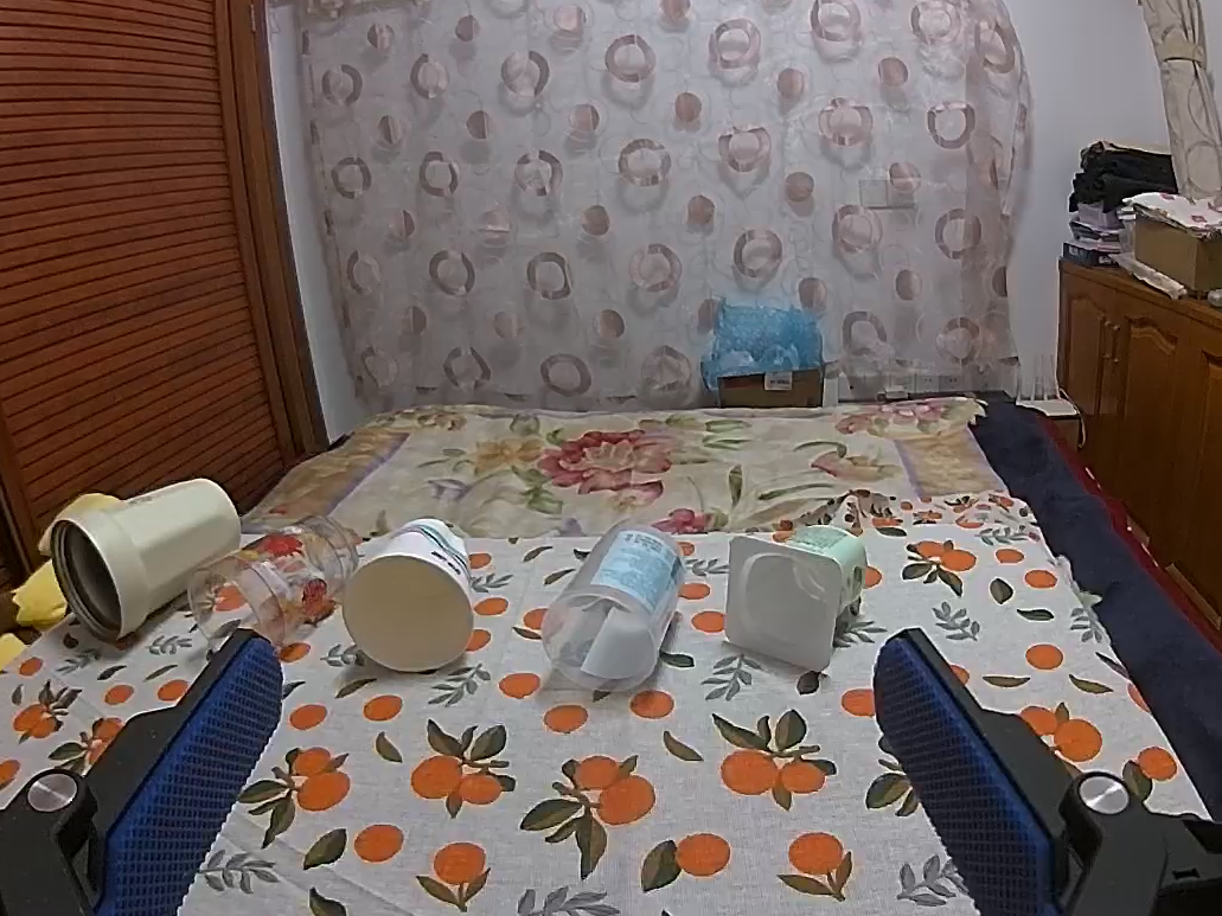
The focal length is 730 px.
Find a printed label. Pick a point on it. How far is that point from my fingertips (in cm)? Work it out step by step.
Where the fingertips would meet: at (582, 635), depth ≈ 12.9 cm
Printed label: at (643, 564), depth ≈ 36.1 cm
Forward = object depth - fingertip depth = 36.1 - 12.9 = 23.2 cm
Right of the fingertips ≈ 3.2 cm
Down from the fingertips ≈ 2.8 cm
Total distance = sqrt(forward^2 + right^2 + down^2) = sqrt(23.2^2 + 3.2^2 + 2.8^2) = 23.6 cm
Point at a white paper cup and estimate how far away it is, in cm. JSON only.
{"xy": [405, 596], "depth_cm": 36.9}
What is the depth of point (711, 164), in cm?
205.7
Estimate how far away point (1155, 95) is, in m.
1.601
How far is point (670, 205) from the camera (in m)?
2.122
